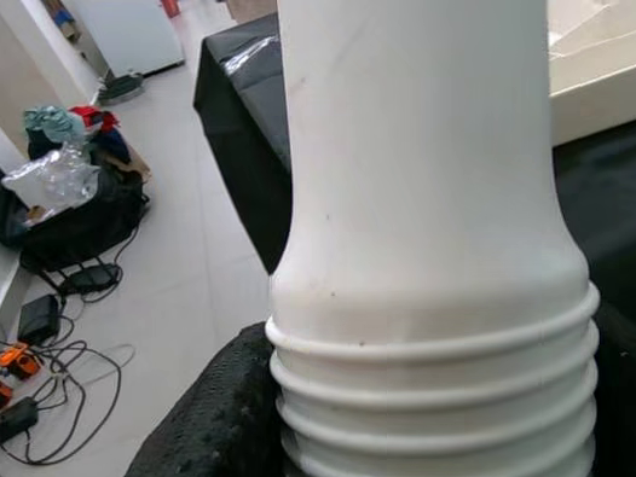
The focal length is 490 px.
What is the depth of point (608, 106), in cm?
31.0
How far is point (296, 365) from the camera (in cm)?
6.9
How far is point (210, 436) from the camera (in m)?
0.061
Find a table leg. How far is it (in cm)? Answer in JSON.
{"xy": [423, 242], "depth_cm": 6.1}
